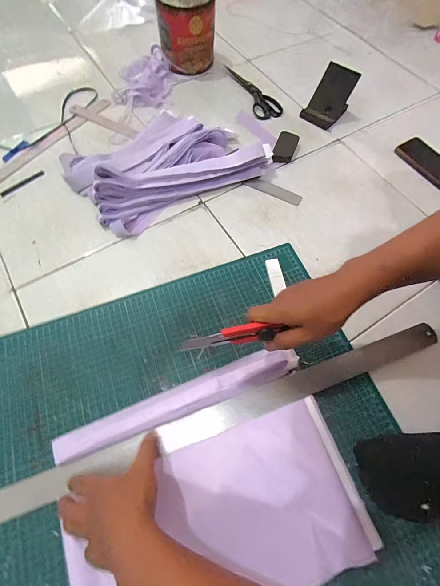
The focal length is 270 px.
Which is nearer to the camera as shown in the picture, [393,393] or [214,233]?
[393,393]

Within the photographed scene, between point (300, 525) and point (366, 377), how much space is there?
231mm

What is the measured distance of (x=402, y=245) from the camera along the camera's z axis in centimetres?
29.4

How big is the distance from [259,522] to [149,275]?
41.3 cm

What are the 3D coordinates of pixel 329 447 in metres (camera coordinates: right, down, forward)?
(0.159, 0.225, 0.400)

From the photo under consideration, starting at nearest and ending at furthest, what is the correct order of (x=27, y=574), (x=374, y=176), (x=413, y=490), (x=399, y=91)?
(x=27, y=574), (x=413, y=490), (x=374, y=176), (x=399, y=91)

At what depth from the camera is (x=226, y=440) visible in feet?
1.35

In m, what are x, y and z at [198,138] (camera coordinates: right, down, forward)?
(-0.048, -0.348, 0.617)

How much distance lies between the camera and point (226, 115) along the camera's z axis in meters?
0.69

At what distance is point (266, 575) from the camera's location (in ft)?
1.10

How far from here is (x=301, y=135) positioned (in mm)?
682

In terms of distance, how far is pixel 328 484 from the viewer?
1.226 feet

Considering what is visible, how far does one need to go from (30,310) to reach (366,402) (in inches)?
22.87

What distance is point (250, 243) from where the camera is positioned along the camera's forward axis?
0.56 metres

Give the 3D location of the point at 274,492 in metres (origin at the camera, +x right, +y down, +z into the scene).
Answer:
(0.075, 0.272, 0.375)

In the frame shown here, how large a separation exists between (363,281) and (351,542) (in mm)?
326

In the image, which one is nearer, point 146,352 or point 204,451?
point 204,451

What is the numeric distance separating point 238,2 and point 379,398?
1.26 meters

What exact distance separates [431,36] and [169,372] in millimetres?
1324

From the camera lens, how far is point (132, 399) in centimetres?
42.7

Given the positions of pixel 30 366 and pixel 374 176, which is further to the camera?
pixel 374 176

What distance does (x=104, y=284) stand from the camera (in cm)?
50.7

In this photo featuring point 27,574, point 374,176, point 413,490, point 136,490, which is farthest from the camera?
point 374,176
